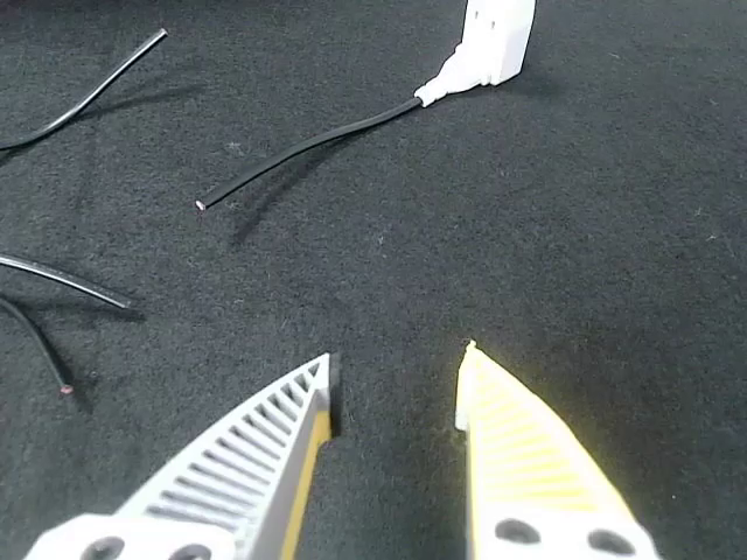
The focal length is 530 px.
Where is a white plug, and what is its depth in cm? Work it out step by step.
Location: (488, 55)
Endpoints: (461, 43), (515, 74)
Size in pixels = sqrt((515 - 461)^2 + (74 - 43)^2) = 62 px
Physical size: about 3.3 cm
Depth = focal length * physical size / size in pixels = 530 * 3.3 / 62 = 28.2 cm
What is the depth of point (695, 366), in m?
0.20
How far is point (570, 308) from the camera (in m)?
0.21
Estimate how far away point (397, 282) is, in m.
0.21
